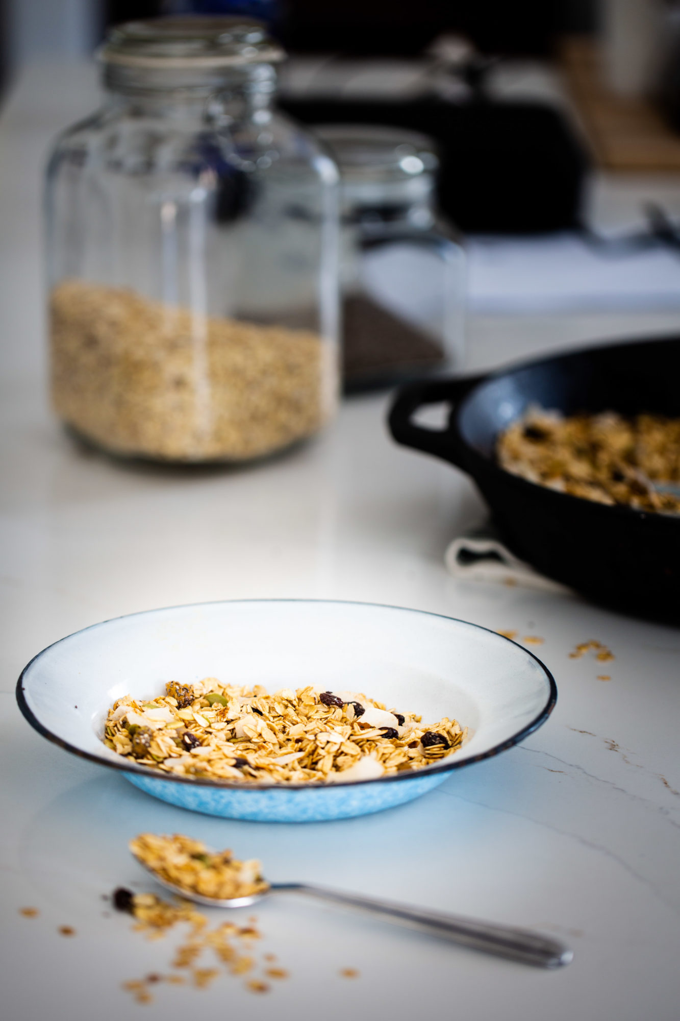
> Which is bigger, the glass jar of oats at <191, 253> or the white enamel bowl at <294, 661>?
The glass jar of oats
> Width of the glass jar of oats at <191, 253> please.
16.7 centimetres
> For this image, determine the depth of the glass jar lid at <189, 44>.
100.6 centimetres
